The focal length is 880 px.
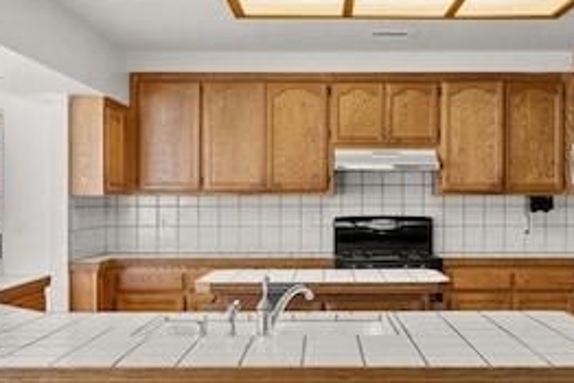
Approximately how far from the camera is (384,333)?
269 centimetres

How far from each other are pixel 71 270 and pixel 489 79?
307 cm

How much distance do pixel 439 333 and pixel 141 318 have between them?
1.02m

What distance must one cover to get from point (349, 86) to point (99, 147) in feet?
5.69

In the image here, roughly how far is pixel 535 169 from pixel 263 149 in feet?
6.22

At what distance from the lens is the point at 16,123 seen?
6020 mm

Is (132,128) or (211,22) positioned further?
(132,128)

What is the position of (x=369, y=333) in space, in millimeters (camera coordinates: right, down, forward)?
(254, 438, 2692)

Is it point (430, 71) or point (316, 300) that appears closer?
point (316, 300)

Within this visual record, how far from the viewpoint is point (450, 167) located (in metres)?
6.04

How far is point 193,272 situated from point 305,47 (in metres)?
1.68

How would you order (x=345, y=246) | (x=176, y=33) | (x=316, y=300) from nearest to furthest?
(x=316, y=300) < (x=176, y=33) < (x=345, y=246)

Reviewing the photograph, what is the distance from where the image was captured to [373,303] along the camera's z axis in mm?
4514

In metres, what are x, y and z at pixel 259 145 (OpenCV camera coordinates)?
(-0.19, -0.32, 6.14)

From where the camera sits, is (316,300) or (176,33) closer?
(316,300)

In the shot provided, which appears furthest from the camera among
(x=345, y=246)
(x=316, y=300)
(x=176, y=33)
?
(x=345, y=246)

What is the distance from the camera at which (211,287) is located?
456 centimetres

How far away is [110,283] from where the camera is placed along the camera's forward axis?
5907mm

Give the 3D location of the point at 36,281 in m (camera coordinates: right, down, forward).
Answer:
(-1.33, 0.48, 4.77)

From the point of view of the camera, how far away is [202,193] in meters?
6.21

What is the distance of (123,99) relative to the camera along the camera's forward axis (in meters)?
6.08

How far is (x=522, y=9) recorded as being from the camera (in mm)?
4758

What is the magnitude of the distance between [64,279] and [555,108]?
11.4 ft
